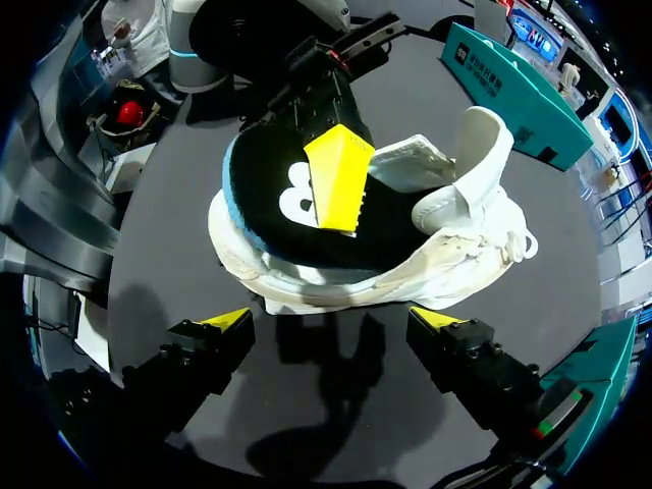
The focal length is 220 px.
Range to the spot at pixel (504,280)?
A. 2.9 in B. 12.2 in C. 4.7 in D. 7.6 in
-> D
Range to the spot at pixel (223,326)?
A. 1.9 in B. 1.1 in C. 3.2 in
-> C
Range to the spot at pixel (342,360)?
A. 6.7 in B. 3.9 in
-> A
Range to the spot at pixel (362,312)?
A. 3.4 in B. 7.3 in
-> B
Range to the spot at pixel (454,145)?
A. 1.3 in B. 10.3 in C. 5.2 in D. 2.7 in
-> B
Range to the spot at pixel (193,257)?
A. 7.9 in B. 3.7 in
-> A
